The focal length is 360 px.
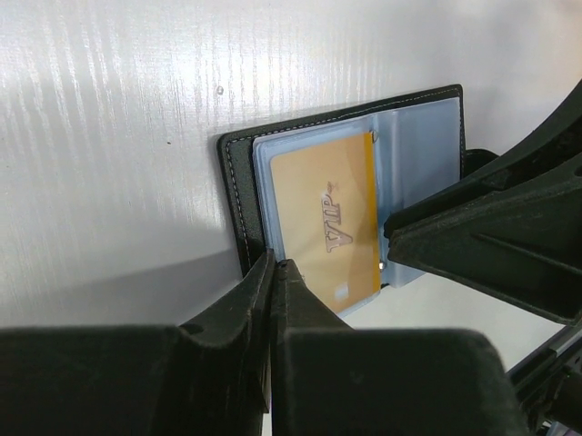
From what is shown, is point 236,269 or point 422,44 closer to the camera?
point 236,269

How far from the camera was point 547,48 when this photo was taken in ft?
0.862

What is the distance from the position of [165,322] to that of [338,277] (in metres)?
0.080

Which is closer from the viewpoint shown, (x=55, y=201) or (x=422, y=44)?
(x=55, y=201)

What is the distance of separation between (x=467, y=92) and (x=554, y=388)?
39.5 cm

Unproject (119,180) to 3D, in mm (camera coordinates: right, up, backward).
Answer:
(-59, 14, -119)

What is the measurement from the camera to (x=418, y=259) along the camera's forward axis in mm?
160

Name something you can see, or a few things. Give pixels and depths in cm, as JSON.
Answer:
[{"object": "card holder", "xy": [238, 182], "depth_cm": 13.9}]

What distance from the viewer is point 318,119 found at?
154 mm

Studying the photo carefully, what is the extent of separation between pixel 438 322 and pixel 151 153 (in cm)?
22.5

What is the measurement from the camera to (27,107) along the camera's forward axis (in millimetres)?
102

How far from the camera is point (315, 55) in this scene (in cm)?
15.2

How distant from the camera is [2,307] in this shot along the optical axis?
0.108 m

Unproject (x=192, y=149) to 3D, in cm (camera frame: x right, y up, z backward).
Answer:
(-3.7, 2.7, -13.1)

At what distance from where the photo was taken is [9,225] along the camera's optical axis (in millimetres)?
105

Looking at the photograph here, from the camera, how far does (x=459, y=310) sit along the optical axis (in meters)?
0.270

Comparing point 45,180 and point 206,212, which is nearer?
point 45,180

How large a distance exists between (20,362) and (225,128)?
0.116 m
